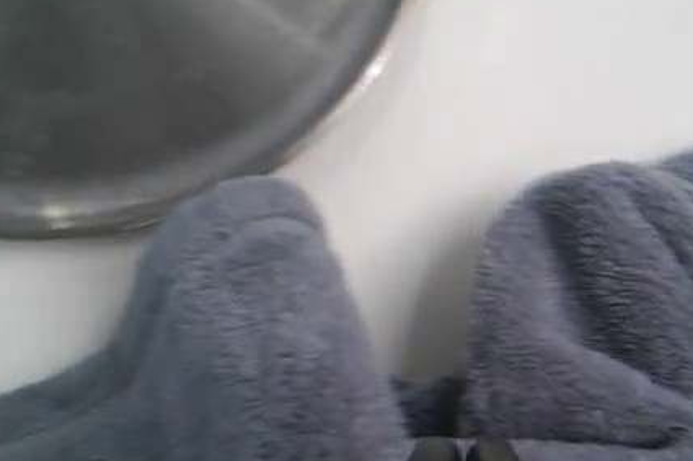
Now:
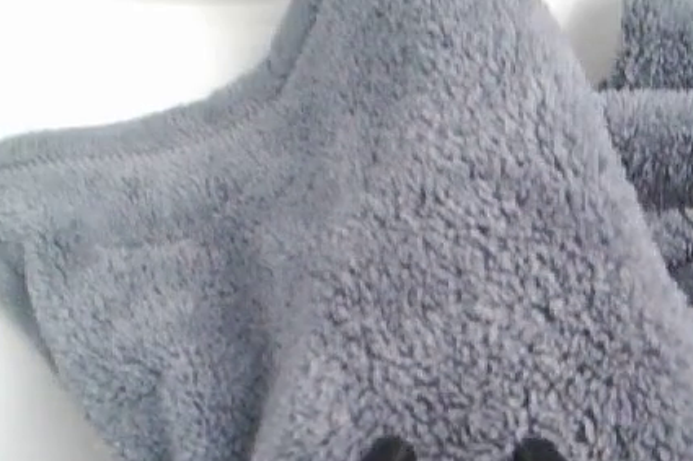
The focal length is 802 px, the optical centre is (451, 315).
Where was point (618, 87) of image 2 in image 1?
[472, 404]
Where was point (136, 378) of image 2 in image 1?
out of view
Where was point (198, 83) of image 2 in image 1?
[51, 348]
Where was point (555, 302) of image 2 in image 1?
out of view
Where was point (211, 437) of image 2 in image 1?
out of view
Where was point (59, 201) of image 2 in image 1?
out of view
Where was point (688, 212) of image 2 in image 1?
out of view
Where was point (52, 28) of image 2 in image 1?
out of view
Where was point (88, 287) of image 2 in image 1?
out of view
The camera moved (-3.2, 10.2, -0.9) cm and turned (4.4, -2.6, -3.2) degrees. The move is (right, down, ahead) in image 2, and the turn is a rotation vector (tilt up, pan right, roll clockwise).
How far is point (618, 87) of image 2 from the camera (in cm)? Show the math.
In image 1: (472, 404)
Lens distortion: small
Without the rotation = (472, 404) rotated by (-4.4, 2.6, 3.2) degrees = (502, 469)
Shift in y = 469 - 87 = 382 px
Pixels from centre = 469 - 315 = 154 px
Depth = (focal length · move down - pixels from centre · move ahead) / shift = (802 · 10.2 - 154 · (-0.9)) / 382 = (8180.4 - (-138.6)) / 382 = 8319 / 382 = 21.8 cm
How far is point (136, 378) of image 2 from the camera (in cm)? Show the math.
In image 1: out of view, so can't triangulate
Estimated depth ≈ 20.2 cm
